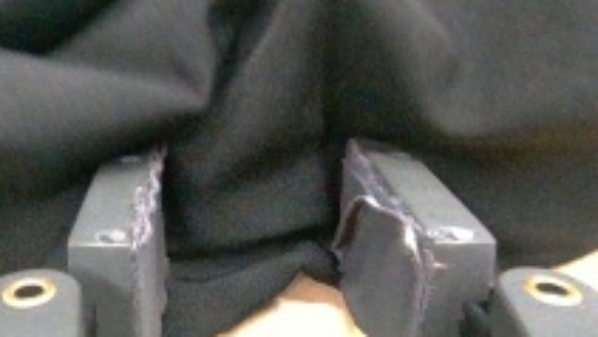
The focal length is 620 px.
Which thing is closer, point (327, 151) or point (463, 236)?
point (463, 236)

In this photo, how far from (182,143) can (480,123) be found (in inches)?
1.92

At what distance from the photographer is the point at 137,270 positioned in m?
0.073

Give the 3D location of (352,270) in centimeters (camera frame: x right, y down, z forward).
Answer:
(0.8, 1.6, 10.0)

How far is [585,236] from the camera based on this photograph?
0.432 feet

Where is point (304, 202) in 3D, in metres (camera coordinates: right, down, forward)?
(0.001, 0.006, 0.115)

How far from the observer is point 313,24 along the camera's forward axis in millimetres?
94

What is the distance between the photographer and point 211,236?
0.110 metres

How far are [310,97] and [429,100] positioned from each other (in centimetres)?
1.9

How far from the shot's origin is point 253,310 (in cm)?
11.3

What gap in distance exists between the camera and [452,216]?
0.083 metres

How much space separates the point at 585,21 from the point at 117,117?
7.5cm

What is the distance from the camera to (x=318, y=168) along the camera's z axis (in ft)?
0.382

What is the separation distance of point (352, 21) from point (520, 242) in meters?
0.060

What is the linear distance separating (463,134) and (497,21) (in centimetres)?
1.9

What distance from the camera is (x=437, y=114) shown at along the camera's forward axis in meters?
0.104

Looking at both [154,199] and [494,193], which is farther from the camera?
[494,193]

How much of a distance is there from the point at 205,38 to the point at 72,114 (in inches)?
0.89

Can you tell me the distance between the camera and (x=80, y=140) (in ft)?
0.289

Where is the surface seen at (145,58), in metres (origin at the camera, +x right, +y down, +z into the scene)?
(-0.023, -0.017, 0.090)

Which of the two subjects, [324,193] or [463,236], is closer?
[463,236]
